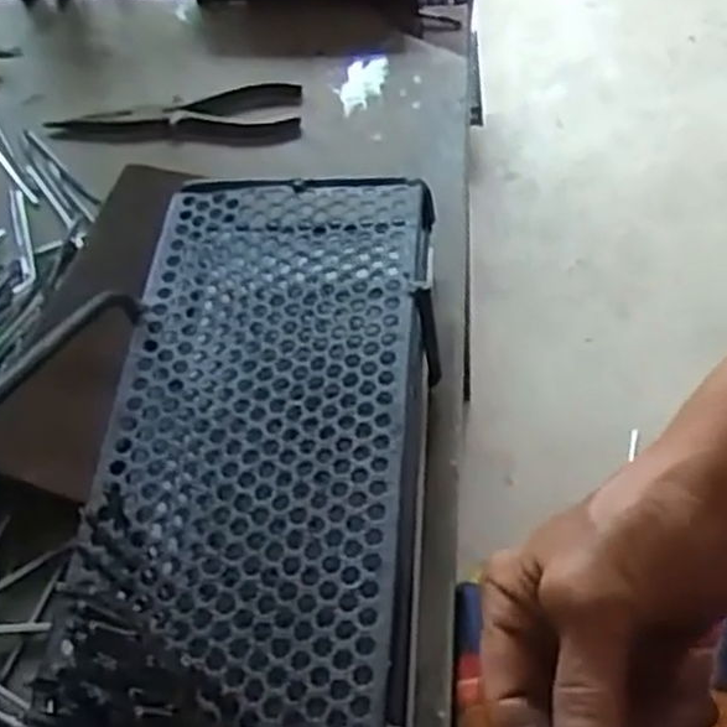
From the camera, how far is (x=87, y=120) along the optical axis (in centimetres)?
72.4

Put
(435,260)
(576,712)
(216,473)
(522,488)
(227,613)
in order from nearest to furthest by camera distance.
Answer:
(576,712) < (227,613) < (216,473) < (435,260) < (522,488)

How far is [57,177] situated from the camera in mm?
692

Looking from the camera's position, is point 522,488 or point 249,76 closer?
point 249,76

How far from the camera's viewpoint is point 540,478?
3.635ft

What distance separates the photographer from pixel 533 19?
1.527 metres

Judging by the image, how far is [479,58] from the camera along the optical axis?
4.561 feet

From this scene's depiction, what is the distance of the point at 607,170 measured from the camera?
1326mm

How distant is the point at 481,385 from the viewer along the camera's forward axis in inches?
44.99

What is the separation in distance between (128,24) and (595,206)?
71.3 cm

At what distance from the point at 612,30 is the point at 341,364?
121.9 centimetres

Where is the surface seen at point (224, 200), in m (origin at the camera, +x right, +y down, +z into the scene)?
(-0.080, -0.094, 0.550)

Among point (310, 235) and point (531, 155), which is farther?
point (531, 155)

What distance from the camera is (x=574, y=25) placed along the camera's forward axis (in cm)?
148.7

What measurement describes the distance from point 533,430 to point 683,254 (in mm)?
332

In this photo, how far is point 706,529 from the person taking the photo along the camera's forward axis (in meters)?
0.310

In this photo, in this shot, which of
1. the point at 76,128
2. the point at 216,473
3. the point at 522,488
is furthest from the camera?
the point at 522,488

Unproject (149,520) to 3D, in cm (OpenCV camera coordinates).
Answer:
(-9.7, 7.1, 43.8)

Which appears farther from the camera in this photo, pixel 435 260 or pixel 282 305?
pixel 435 260

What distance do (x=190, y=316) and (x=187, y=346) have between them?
1.9 centimetres

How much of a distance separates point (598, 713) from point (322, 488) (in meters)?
0.177

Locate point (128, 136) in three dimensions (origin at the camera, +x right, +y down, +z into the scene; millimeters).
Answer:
(-174, -168, 708)

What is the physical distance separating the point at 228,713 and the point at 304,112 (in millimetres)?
459
